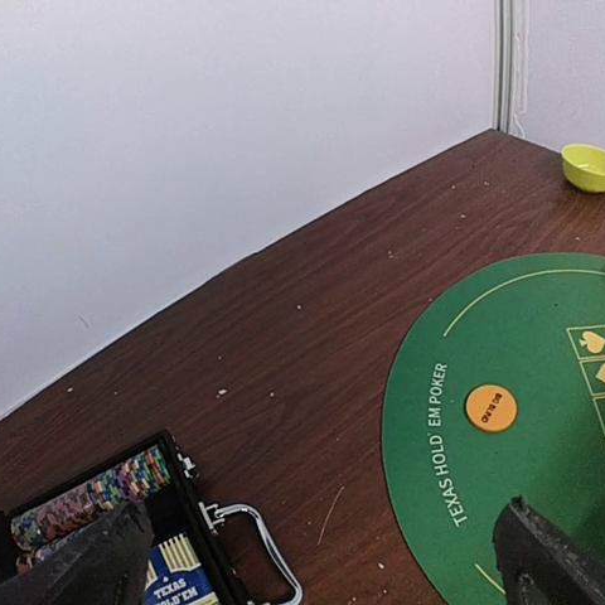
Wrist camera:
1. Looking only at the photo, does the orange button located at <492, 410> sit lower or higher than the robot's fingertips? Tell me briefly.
In the photo, the orange button located at <492, 410> appears higher than the robot's fingertips.
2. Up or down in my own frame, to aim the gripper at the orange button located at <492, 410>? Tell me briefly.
Go down.
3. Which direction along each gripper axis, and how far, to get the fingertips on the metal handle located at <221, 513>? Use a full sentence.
You'd move 8.3 centimetres to the left, 19.6 centimetres down and 15.4 centimetres forward.
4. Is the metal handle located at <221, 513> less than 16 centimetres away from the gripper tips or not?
no
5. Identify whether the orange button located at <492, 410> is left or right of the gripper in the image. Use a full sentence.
In this image, the orange button located at <492, 410> sits on the gripper's right.
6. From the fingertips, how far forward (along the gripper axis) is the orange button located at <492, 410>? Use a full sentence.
Ignoring sideways offset, the orange button located at <492, 410> is ahead of the fingertips along the approach axis by 23.2 centimetres.
